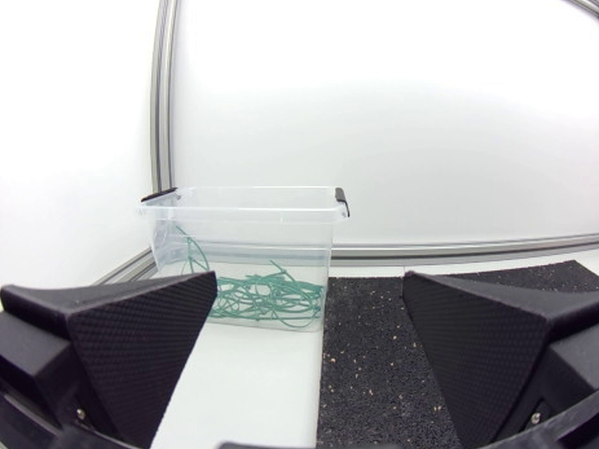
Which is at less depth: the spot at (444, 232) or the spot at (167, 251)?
the spot at (167, 251)
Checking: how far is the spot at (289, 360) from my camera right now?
approx. 328 mm
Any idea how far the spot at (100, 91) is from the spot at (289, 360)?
approx. 523 mm
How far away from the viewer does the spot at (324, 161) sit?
approx. 606 mm
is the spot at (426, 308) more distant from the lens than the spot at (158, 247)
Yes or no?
no
